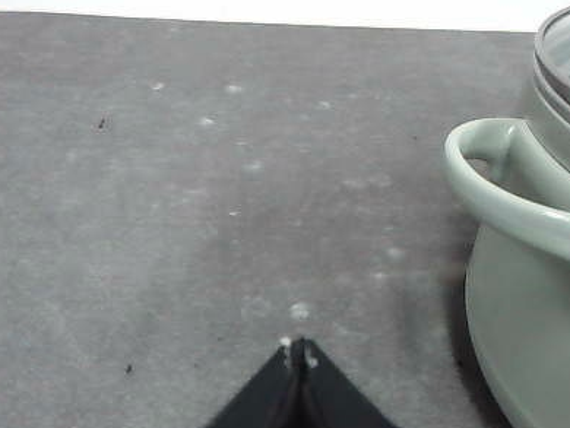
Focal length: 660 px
Is point (436, 98) located more distant from the camera compared to point (217, 240)? Answer yes or no.
yes
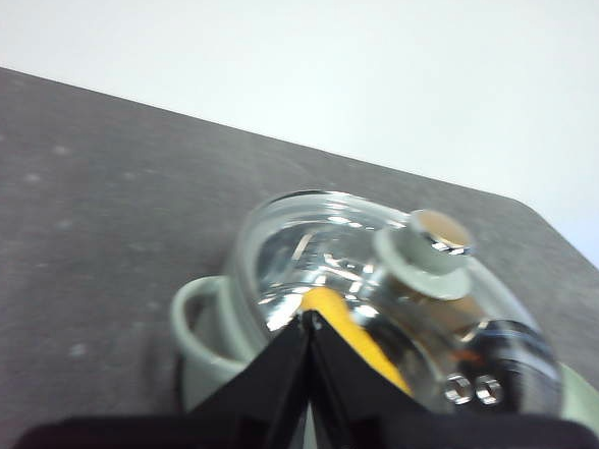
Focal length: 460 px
Is point (577, 429) located more distant from the camera compared to point (395, 160)? Answer yes or no.
no
